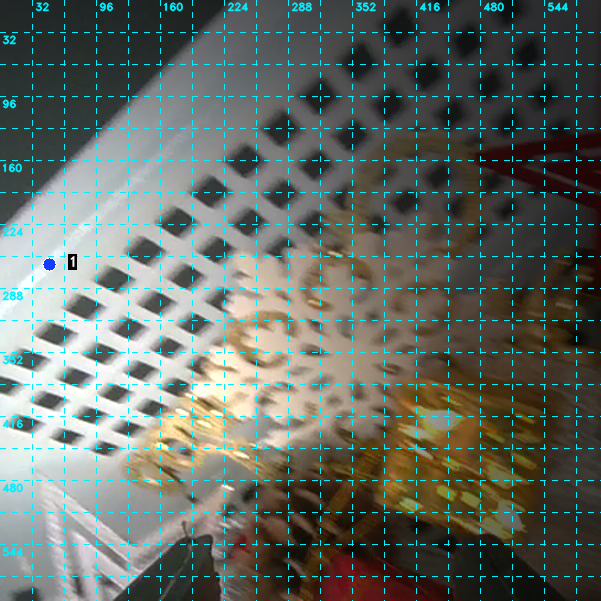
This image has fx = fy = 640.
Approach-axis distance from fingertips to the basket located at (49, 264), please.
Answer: Still 2.6 inches.
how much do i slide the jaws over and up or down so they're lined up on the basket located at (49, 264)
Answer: It needs 2.6 inches to the left and 1.0 inches up.
